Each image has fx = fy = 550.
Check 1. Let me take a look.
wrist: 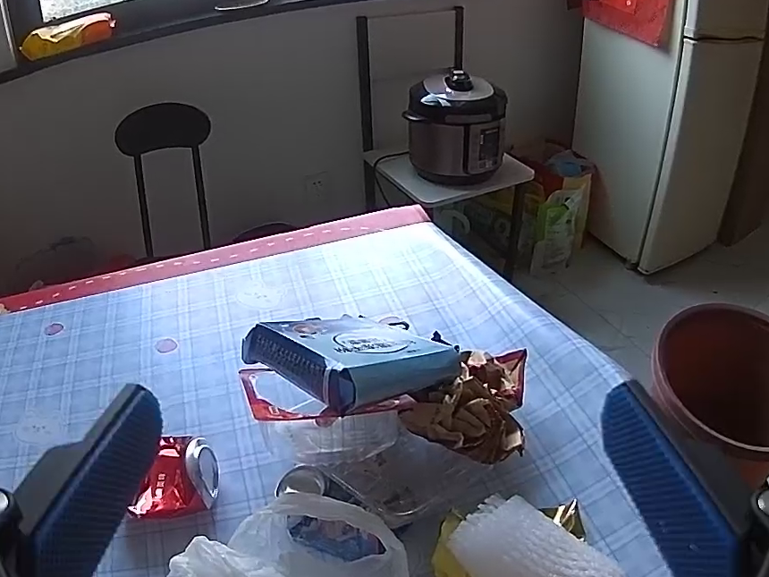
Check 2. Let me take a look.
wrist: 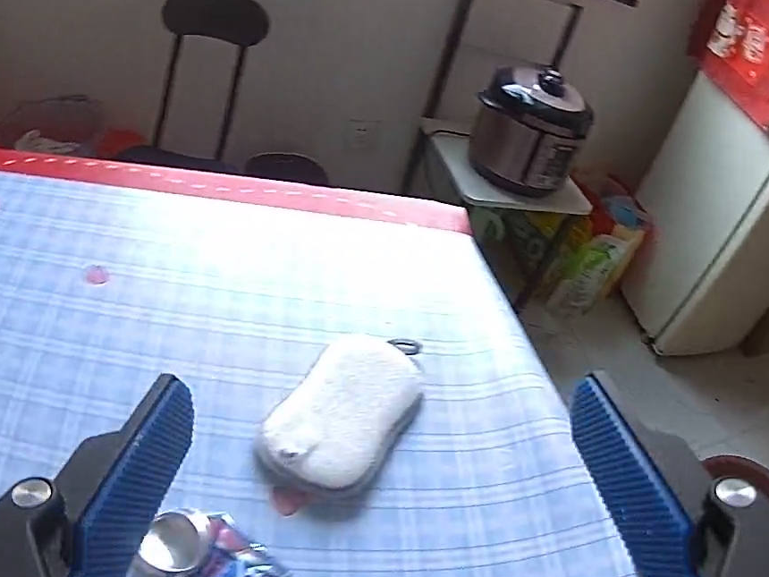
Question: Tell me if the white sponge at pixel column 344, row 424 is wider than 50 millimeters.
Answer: Yes.

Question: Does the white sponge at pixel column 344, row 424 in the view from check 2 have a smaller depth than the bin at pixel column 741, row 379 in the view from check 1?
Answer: Yes.

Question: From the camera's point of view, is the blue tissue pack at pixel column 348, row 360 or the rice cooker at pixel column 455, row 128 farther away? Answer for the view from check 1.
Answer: The rice cooker.

